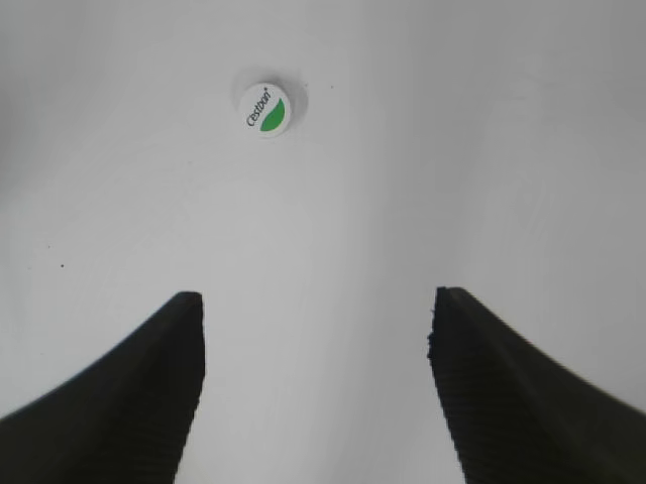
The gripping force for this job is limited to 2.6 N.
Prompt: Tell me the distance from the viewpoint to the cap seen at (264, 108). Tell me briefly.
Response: 28.0 cm, roughly.

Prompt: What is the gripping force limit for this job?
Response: 2.6 N

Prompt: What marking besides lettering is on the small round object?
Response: A green leaf shape

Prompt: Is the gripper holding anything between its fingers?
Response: No, the space between the fingers is empty.

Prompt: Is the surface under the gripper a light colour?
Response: Yes, it is.

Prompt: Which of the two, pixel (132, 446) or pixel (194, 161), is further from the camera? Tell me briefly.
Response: pixel (194, 161)

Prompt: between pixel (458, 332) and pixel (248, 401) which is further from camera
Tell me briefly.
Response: Pixel (248, 401) is farther.

